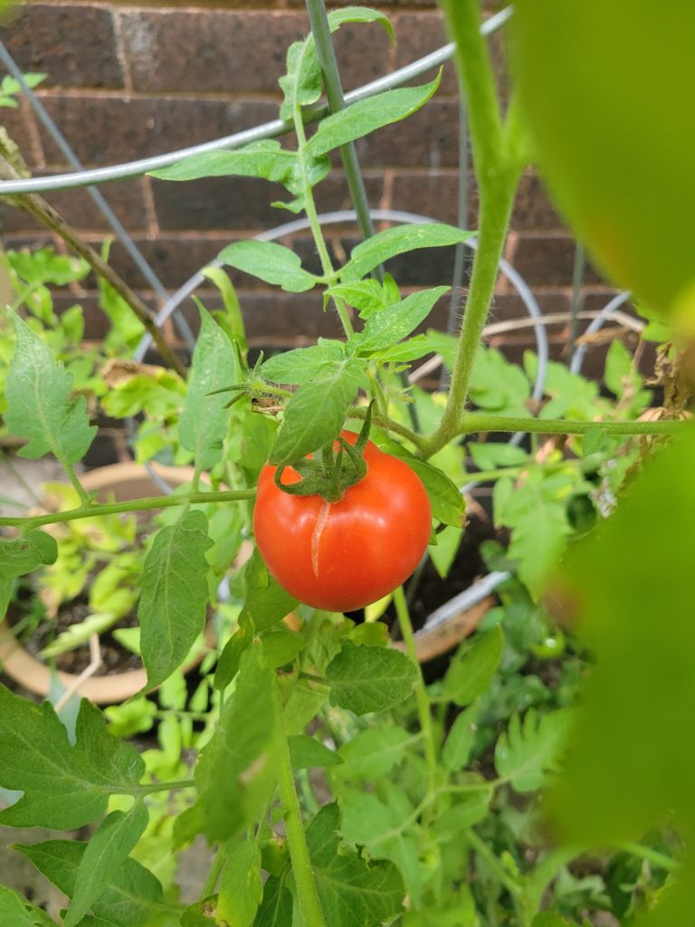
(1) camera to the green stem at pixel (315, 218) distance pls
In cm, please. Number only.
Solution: 34.3
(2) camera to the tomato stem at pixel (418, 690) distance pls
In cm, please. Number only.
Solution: 42.2
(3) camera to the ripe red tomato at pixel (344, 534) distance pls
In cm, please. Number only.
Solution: 29.2
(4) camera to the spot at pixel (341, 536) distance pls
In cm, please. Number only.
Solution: 29.1
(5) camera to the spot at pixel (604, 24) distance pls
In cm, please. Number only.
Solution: 13.9
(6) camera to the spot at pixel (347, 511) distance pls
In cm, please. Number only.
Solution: 29.4
